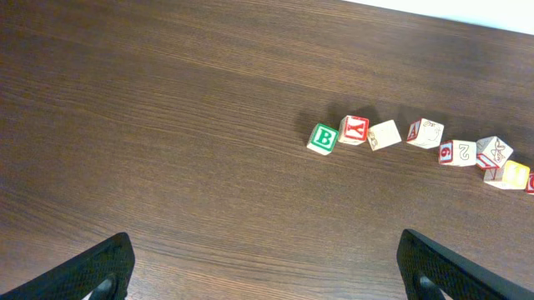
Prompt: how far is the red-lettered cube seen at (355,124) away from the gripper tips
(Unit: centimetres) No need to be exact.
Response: 29 centimetres

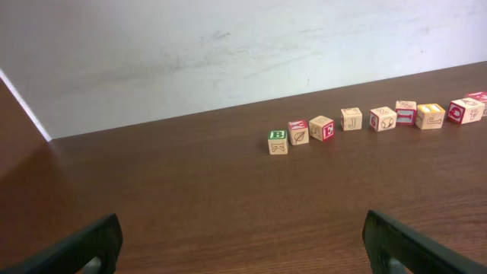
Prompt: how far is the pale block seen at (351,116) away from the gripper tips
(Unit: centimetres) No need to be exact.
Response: 38 centimetres

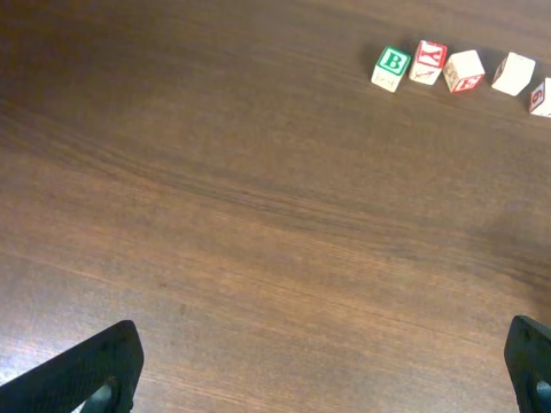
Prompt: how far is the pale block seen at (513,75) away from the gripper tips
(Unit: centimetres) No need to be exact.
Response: 41 centimetres

